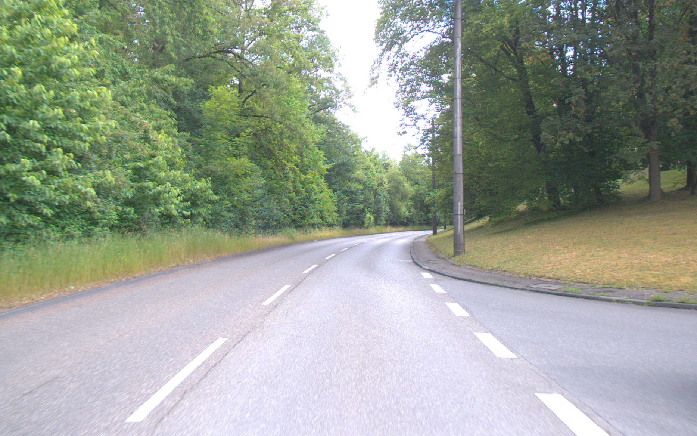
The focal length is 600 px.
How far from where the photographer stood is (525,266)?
15798 mm

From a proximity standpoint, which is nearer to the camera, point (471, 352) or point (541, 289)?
point (471, 352)

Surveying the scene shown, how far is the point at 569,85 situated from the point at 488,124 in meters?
3.84

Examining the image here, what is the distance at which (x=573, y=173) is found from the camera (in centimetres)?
2694

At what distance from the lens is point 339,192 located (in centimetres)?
6184

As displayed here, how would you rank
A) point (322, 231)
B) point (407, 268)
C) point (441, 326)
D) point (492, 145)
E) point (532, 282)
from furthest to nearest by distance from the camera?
1. point (322, 231)
2. point (492, 145)
3. point (407, 268)
4. point (532, 282)
5. point (441, 326)

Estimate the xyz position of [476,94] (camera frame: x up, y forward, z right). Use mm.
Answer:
(5296, 27109, 5781)

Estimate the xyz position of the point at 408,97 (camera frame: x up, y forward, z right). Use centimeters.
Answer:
(509, 2668, 268)

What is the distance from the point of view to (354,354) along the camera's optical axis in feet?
22.6

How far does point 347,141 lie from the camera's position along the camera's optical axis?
64151 millimetres

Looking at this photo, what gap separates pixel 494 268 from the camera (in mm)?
16658

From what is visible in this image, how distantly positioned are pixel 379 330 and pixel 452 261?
11.9m

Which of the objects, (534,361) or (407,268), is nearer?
(534,361)

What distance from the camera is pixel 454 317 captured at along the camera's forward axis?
969 cm

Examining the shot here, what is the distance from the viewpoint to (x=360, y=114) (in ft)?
205

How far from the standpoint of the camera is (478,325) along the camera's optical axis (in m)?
8.99

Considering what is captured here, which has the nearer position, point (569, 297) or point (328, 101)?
point (569, 297)

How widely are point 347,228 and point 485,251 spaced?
45900 mm

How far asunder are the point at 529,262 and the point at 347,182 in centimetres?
4928

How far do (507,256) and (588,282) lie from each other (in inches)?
194

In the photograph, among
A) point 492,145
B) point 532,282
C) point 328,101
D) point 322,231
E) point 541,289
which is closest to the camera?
point 541,289

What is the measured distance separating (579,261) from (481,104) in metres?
12.9

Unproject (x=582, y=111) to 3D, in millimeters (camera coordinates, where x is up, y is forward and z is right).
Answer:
(4486, 26574, 10376)
